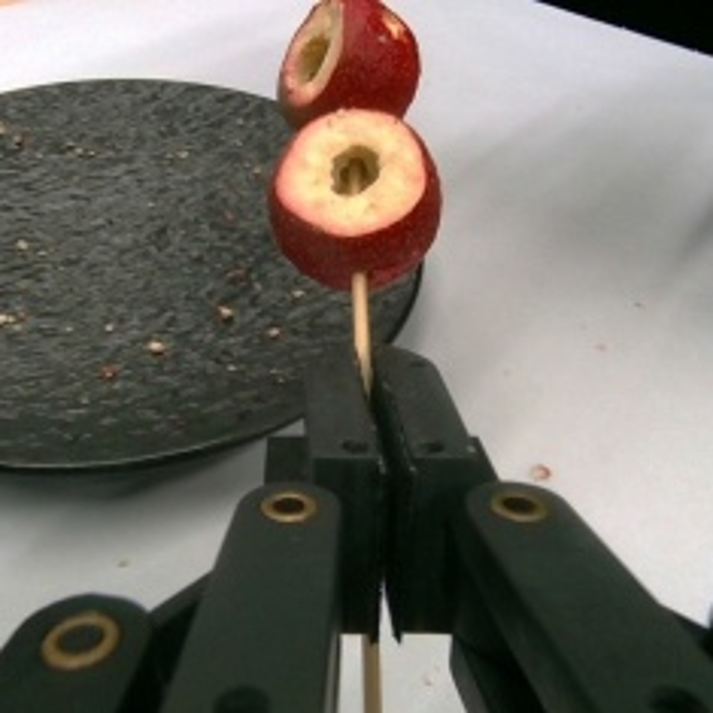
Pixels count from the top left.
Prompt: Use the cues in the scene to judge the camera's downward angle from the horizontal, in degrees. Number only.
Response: 46

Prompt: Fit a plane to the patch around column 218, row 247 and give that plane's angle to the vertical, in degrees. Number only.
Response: 87

